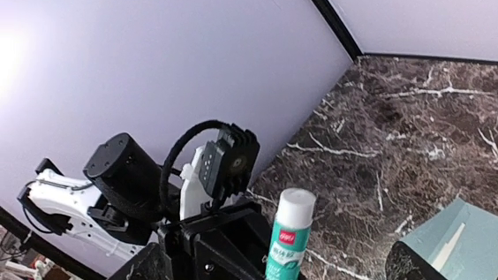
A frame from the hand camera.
Q: Seen from the camera, would moving rightward make the gripper's sideways miss of the pale teal envelope worse? Answer in JSON.
A: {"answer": "no"}
Q: Suppose a grasp at the current spot misses the pale teal envelope. Seen from the camera, which side of the pale teal envelope did the empty grasp land on, right or left? Answer in JSON.
A: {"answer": "left"}
